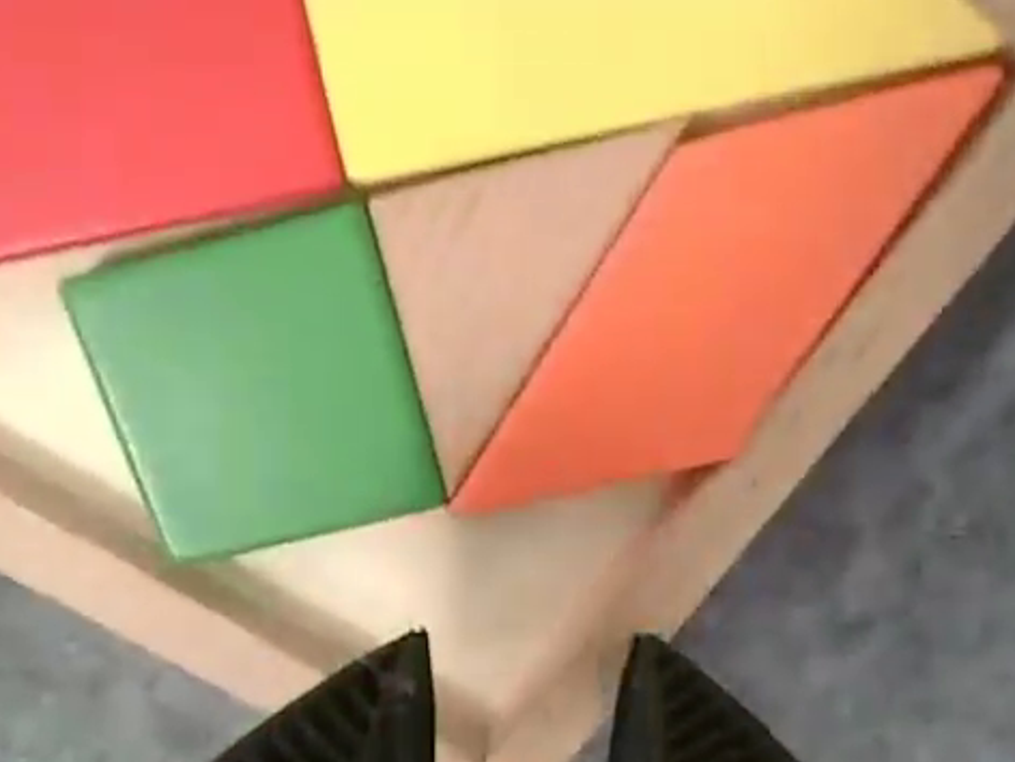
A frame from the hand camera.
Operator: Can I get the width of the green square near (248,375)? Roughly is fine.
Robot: The real-world width of the green square near (248,375) is close to 35 millimeters.
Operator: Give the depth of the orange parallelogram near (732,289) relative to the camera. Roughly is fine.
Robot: By my estimate, the orange parallelogram near (732,289) is 107 millimeters from the camera.
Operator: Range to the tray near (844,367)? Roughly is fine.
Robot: The tray near (844,367) appears at a camera distance of 110 millimeters.
